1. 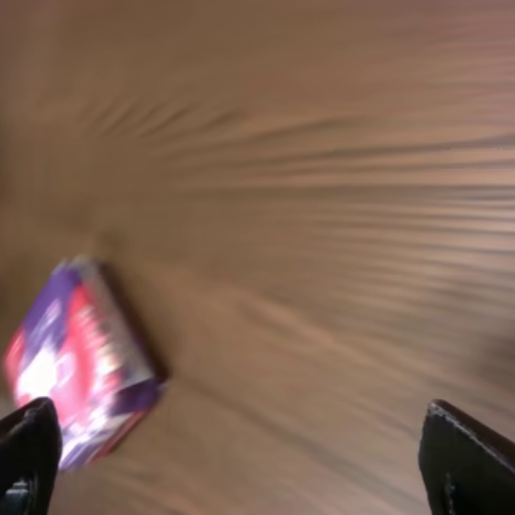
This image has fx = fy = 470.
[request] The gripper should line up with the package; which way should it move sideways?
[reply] Left
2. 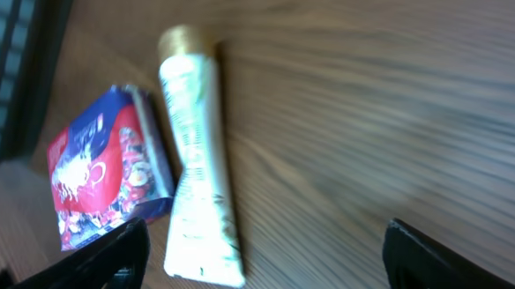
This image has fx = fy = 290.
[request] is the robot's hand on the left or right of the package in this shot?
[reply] Right
